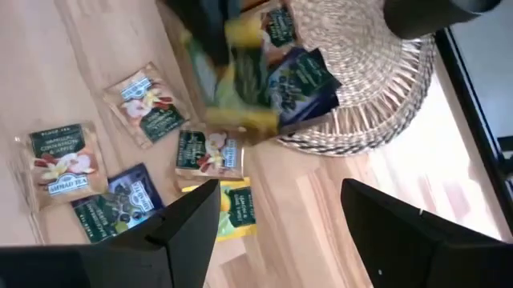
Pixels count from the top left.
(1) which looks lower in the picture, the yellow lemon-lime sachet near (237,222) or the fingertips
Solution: The yellow lemon-lime sachet near (237,222).
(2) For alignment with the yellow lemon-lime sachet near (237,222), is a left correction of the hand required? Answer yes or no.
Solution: Yes.
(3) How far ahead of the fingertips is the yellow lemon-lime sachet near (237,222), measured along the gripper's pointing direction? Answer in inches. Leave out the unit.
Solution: 5.8
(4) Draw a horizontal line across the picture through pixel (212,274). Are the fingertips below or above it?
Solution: Above.
